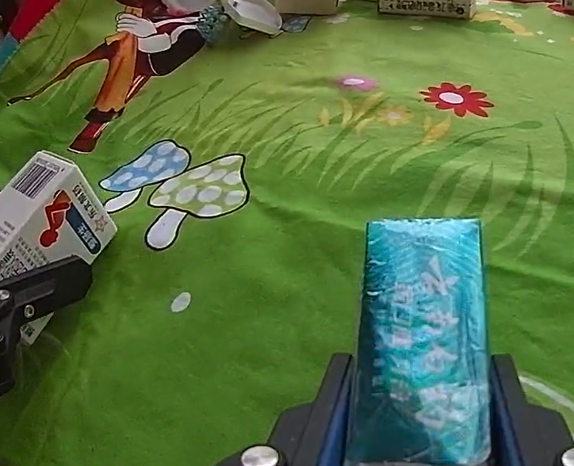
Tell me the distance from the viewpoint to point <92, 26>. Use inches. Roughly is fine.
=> approx. 14 inches
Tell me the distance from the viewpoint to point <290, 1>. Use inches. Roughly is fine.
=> approx. 14 inches
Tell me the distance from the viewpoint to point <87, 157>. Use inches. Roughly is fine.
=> approx. 12 inches
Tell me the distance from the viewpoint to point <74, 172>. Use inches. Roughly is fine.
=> approx. 7 inches
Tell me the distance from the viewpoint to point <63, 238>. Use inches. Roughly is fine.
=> approx. 7 inches
